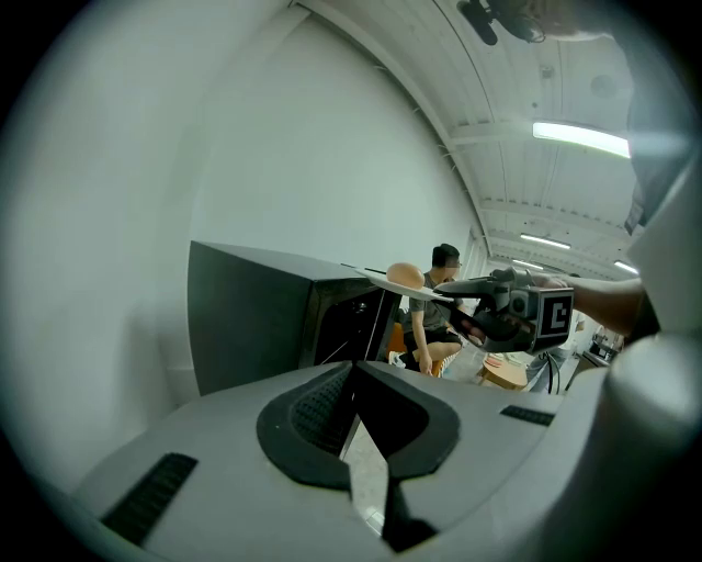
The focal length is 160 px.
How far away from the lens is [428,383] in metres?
0.074

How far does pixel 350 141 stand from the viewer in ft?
3.028

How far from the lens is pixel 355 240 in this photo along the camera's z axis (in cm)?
120.5

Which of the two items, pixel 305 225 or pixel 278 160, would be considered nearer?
pixel 278 160

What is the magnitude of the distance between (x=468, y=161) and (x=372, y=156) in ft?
6.561

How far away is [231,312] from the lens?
0.206 m

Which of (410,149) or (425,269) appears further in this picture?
(425,269)

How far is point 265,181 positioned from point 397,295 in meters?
0.815

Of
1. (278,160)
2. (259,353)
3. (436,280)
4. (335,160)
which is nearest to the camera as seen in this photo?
(259,353)

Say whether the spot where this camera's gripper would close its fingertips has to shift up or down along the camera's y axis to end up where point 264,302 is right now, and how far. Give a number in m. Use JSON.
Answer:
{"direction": "up", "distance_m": 0.028}

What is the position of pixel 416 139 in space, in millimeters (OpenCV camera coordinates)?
(657, -1444, 1333)

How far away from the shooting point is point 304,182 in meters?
0.834

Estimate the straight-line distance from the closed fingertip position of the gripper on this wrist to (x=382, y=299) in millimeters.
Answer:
384

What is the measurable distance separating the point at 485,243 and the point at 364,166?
17.573 ft

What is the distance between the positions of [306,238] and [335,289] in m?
0.843

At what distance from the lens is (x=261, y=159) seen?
650 millimetres

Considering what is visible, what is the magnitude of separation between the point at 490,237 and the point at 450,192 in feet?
10.030

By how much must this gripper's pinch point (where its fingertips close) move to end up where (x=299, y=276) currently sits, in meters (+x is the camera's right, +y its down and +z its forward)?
(-0.058, -0.058, 0.044)

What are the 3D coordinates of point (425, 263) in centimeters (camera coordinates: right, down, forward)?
(95.2, -21.5, 205.4)

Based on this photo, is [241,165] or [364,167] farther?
[364,167]

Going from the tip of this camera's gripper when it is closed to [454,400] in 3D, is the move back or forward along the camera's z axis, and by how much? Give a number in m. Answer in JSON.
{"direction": "back", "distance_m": 0.052}

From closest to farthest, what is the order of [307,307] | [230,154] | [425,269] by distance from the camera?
[307,307]
[230,154]
[425,269]

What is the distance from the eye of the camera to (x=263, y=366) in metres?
0.183

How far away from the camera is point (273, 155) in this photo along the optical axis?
0.678 metres

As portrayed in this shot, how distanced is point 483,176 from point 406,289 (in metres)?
3.318

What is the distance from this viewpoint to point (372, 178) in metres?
1.135

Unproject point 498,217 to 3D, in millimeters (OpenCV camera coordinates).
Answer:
(3536, -1515, 3088)
